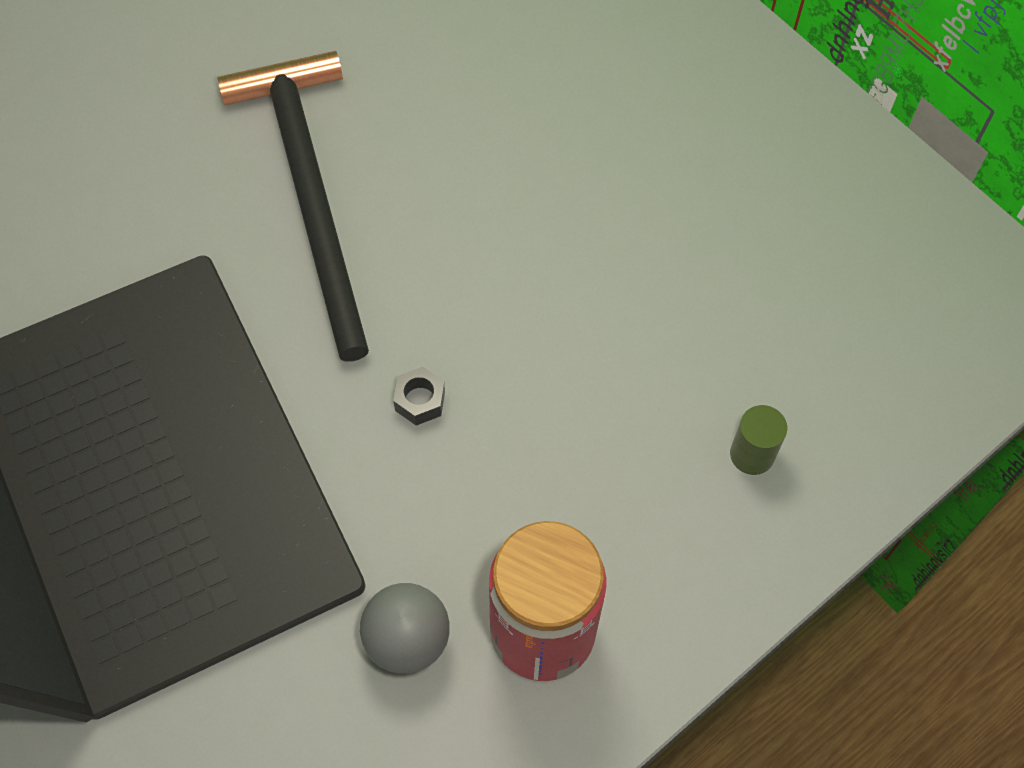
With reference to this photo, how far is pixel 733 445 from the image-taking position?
1.14m

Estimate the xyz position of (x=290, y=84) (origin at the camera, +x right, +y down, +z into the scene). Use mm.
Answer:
(-200, -270, 1281)

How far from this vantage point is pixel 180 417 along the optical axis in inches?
45.31

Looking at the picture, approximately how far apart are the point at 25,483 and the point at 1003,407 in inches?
31.30

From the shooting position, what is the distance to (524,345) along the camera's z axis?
1.20 metres

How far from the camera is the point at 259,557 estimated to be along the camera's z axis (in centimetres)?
110.0

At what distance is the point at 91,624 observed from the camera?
1.08 metres

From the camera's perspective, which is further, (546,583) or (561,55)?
(561,55)

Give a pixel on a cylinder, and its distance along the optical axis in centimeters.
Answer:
[758,439], 109.9 centimeters

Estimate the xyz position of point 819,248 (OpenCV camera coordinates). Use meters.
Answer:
(0.268, -0.118, 1.238)

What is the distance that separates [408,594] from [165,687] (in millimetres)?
201

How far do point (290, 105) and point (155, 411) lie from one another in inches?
12.15

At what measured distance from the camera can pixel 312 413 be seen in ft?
3.83

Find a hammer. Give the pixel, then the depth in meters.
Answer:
(307,181), 1.234 meters

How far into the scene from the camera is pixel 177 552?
1102mm

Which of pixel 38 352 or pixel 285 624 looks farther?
pixel 38 352

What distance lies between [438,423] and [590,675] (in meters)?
0.24

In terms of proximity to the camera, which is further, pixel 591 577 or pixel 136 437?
pixel 136 437

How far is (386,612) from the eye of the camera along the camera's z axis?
1028mm
